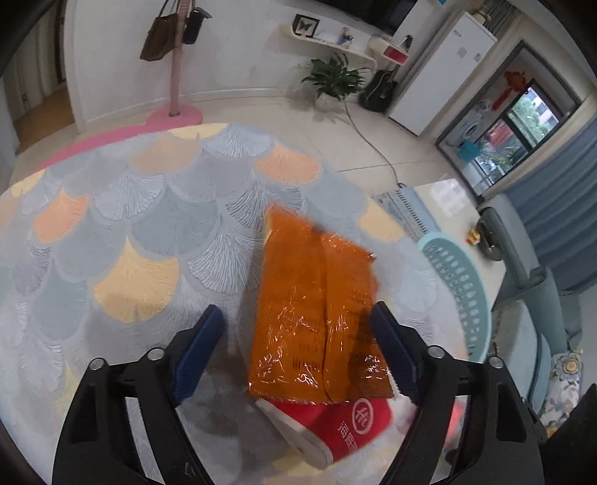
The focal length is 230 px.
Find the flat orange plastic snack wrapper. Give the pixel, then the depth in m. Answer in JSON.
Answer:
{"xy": [317, 317], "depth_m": 0.103}

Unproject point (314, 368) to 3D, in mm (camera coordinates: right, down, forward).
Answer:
(7, 49, 85)

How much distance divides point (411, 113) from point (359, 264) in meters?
2.627

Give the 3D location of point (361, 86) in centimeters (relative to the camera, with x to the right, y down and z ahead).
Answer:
(63.5, -161.7, 182.9)

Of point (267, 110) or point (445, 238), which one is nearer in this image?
point (445, 238)

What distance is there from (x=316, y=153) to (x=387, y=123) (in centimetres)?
131.0

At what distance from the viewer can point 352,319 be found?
4.31 inches

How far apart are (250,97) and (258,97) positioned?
63 millimetres

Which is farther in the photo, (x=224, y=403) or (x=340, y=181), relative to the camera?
(x=340, y=181)

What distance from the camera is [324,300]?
0.111 meters

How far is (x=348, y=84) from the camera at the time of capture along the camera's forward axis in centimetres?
140.0

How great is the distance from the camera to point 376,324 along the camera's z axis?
102 mm

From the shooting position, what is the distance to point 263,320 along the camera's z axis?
0.099 meters

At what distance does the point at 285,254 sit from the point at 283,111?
1.688 m

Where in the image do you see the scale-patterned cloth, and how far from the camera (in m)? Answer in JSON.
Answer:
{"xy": [141, 231], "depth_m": 0.118}

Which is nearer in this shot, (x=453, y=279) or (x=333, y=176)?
(x=333, y=176)

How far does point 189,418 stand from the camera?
3.42 inches

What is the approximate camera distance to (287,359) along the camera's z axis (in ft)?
0.277

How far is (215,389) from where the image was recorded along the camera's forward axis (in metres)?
0.100
